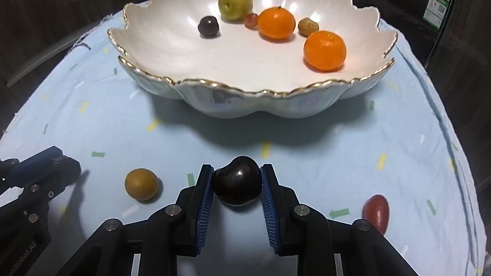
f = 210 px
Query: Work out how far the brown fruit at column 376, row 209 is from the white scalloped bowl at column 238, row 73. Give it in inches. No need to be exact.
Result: 6 inches
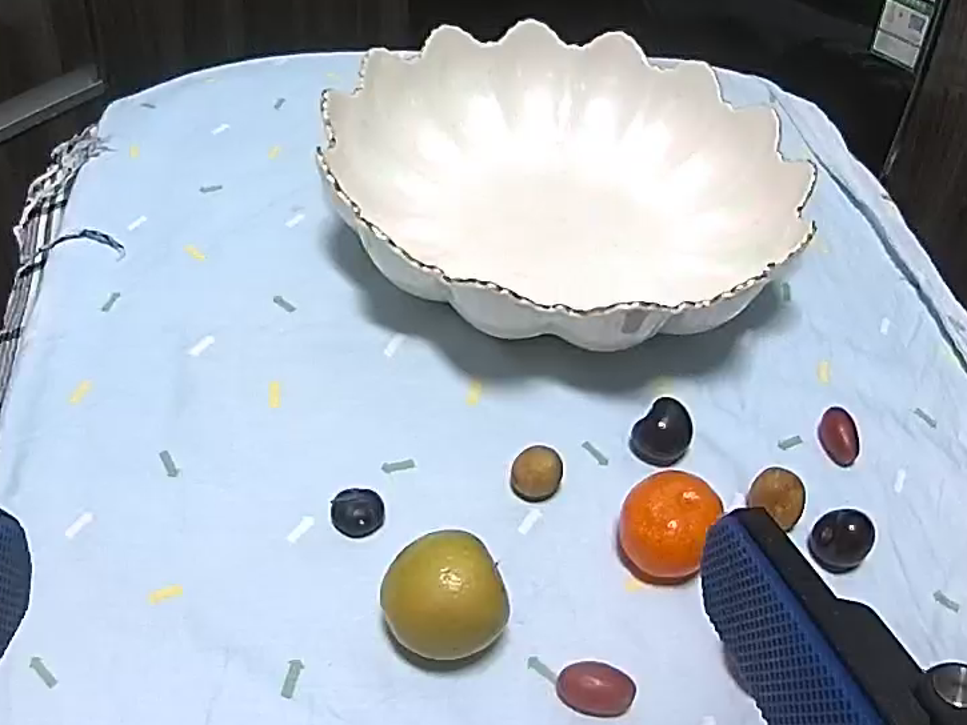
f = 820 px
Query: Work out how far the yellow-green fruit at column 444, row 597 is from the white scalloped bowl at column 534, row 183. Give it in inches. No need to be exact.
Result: 12 inches
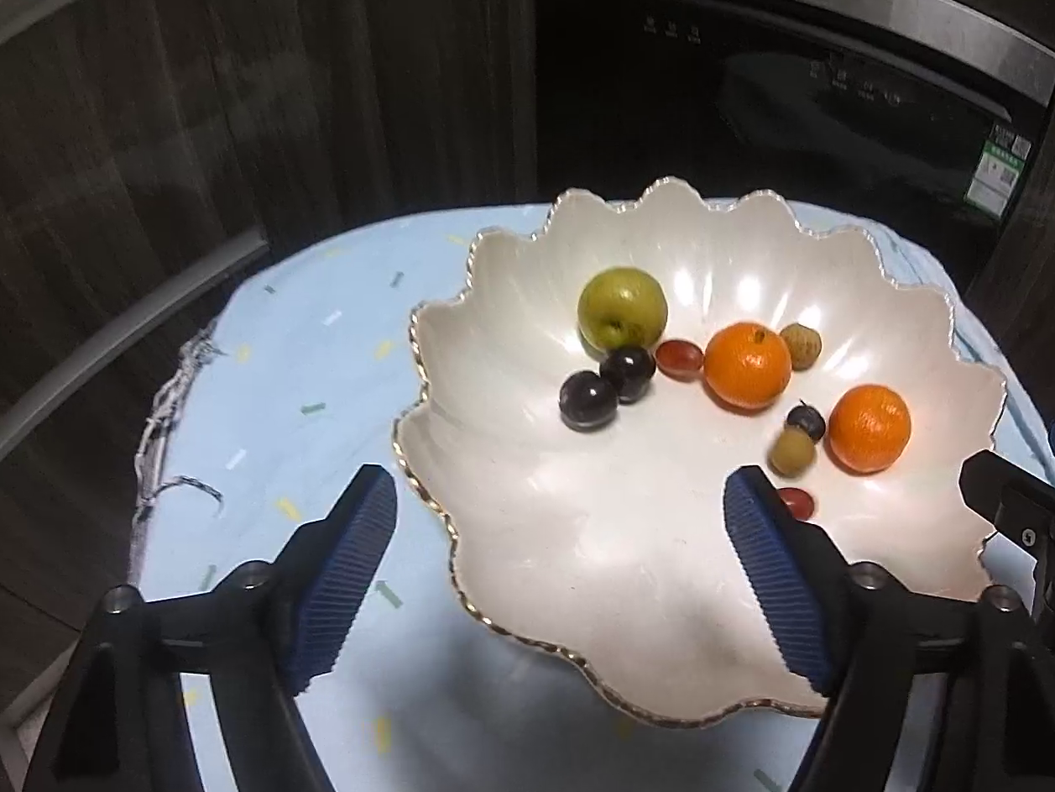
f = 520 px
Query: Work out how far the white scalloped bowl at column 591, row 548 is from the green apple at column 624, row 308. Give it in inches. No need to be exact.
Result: 5 inches
